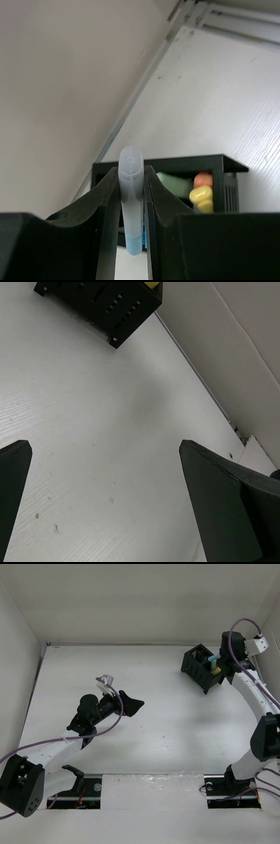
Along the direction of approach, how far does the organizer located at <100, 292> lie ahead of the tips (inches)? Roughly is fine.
Roughly 14in.
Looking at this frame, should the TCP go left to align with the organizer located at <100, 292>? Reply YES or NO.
YES.
